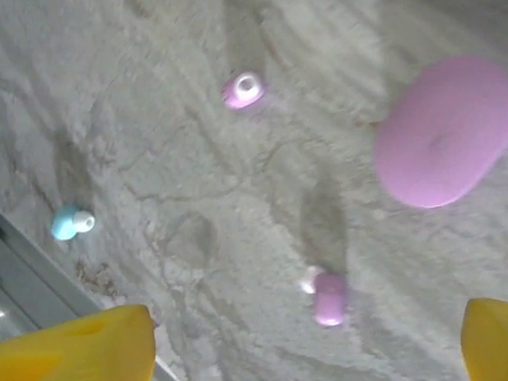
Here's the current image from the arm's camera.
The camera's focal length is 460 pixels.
[request] If a cursor moved straight across the picture from left to right, would it pass the pink earbud at column 243, row 91 before the cyan earbud at column 71, row 221? Return JSON.
[reply] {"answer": "no"}
[request] Turn the picture upside down. Is the cyan earbud at column 71, row 221 now to the right or left of the pink earbud at column 243, row 91? Return JSON.
[reply] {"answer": "right"}
